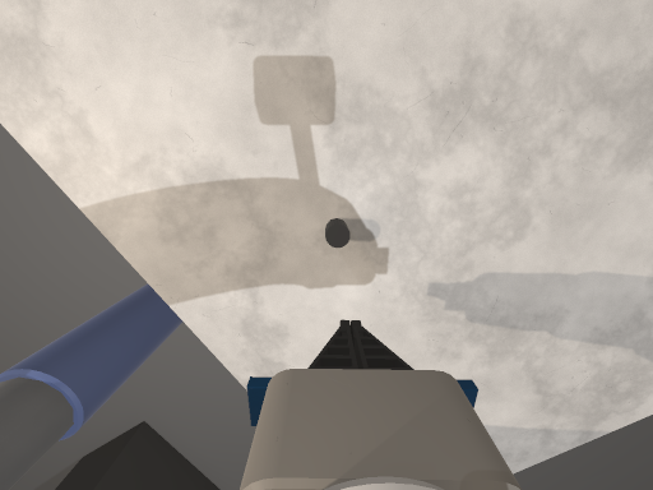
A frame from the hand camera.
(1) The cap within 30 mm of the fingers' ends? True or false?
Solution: false
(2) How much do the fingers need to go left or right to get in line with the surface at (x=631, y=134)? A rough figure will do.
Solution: right: 227 mm
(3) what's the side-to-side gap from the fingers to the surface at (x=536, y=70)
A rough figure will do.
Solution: right: 141 mm
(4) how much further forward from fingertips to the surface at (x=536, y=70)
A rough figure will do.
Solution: 82 mm
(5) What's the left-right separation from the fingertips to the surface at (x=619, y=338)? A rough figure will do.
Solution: right: 276 mm
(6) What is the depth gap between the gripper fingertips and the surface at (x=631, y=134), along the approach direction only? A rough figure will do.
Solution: 81 mm
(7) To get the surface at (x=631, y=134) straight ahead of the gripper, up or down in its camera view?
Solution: up
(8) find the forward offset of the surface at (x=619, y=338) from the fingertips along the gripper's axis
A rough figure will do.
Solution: 75 mm
